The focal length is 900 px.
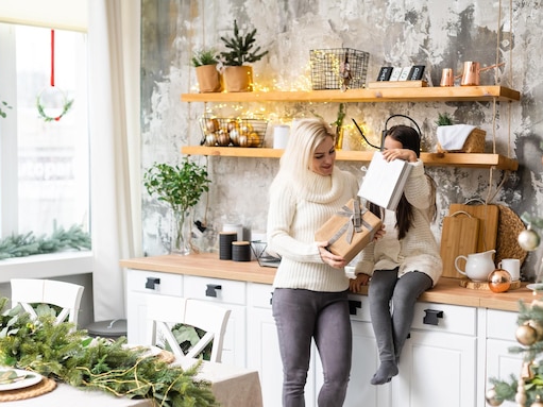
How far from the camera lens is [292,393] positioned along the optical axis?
3702 mm

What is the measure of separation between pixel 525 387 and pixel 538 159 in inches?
85.6

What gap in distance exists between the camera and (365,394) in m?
3.89

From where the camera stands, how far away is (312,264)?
3708 mm

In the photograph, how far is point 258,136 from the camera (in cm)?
481

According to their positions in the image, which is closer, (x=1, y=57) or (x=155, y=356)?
(x=155, y=356)

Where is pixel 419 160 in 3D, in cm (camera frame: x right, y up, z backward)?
(62, 18, -377)

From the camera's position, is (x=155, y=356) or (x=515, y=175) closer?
(x=155, y=356)

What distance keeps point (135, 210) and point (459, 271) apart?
233 centimetres

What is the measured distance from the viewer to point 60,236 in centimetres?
556

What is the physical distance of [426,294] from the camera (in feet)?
12.1

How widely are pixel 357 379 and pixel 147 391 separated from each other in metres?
1.63

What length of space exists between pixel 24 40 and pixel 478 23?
2738mm

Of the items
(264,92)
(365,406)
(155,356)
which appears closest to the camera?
(155,356)

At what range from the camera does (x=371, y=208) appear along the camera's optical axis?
12.7 feet

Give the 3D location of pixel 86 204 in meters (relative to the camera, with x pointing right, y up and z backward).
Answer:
(-1.17, -0.01, -5.70)

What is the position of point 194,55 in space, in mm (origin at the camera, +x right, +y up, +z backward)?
(-439, 848, -5166)

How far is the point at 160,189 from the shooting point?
5.00m

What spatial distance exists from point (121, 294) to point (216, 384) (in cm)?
286

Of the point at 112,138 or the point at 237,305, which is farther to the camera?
the point at 112,138

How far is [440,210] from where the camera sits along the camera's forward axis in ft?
14.0

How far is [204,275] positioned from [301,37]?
1352 millimetres

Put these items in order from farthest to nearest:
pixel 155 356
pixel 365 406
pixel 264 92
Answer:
pixel 264 92
pixel 365 406
pixel 155 356
